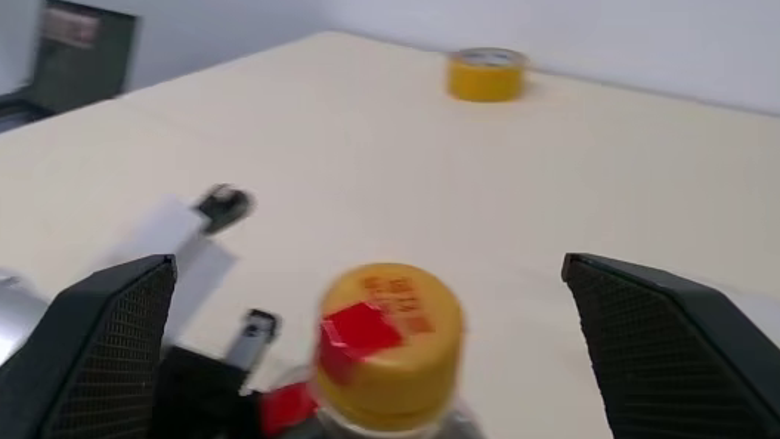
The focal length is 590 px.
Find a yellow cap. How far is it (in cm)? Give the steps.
Pixel: (392, 320)
Edge pixels: (378, 428), (398, 265)
Size in pixels = √((398 - 378)² + (428 - 265)²) = 164 px
Actual size ≈ 3.5 cm
Distance from the camera = focal length × actual size / size in pixels = 590 × 3.5 / 164 = 12.6 cm
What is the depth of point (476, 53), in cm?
70.2
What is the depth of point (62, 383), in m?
0.062
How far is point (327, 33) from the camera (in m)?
0.950
